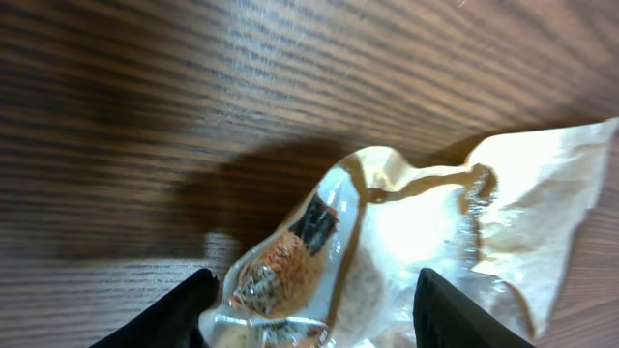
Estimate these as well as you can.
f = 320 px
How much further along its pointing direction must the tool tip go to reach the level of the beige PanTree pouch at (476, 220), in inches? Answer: 1.6 in
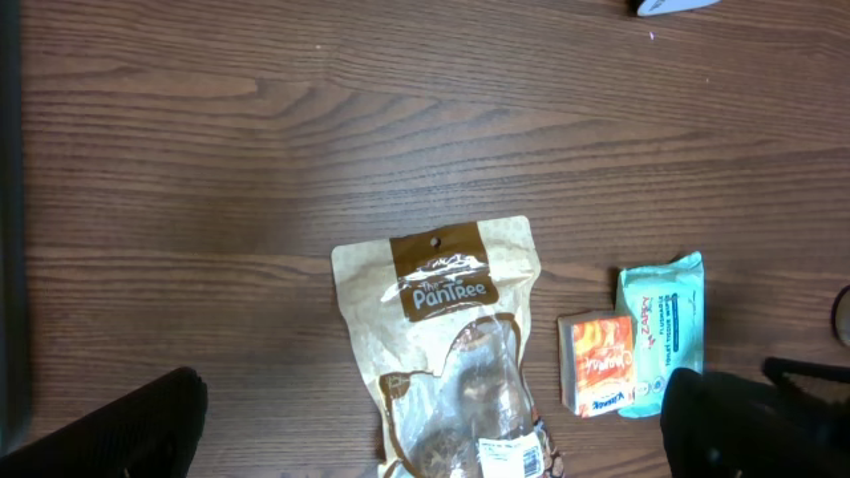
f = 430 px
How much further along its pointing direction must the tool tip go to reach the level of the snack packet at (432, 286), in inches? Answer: 7.5 in
